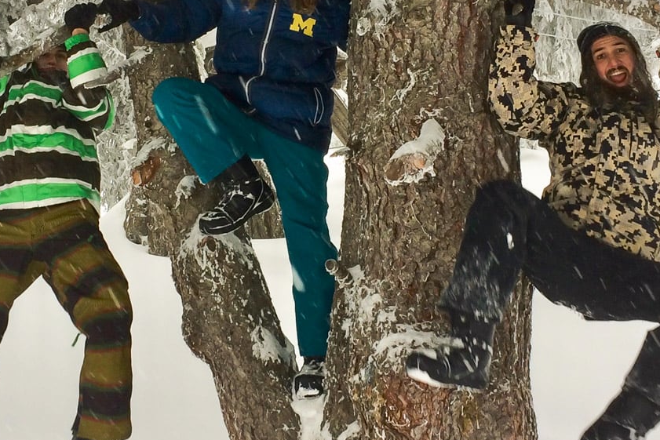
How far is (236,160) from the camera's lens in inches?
116

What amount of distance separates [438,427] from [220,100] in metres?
1.42

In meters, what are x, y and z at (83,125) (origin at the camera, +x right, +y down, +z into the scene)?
(-0.99, -0.38, 3.23)

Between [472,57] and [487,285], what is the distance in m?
0.79

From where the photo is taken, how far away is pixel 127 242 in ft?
21.4

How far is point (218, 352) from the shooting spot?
3.14m

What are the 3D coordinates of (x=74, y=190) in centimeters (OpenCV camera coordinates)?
(-98, -11, 307)

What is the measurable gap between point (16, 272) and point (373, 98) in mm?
1486

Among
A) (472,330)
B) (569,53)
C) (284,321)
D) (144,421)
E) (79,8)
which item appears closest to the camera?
(472,330)

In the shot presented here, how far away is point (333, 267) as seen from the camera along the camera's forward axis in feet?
9.31

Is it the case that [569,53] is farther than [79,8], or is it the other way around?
[569,53]

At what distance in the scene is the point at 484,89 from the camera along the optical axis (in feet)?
8.78

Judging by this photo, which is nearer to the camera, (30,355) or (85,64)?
(85,64)

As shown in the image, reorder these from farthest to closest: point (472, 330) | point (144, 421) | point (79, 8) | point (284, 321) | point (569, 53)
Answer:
point (569, 53) → point (284, 321) → point (144, 421) → point (79, 8) → point (472, 330)

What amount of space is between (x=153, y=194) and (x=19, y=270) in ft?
1.95

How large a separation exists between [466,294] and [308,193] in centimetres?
83

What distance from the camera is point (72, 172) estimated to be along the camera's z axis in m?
3.09

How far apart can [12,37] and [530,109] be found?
12.3ft

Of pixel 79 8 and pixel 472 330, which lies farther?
pixel 79 8

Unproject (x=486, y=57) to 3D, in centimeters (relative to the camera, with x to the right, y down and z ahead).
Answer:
(53, -55, 270)

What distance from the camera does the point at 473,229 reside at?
2.48 m

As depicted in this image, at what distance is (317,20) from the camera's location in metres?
3.08

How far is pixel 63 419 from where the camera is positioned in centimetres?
456
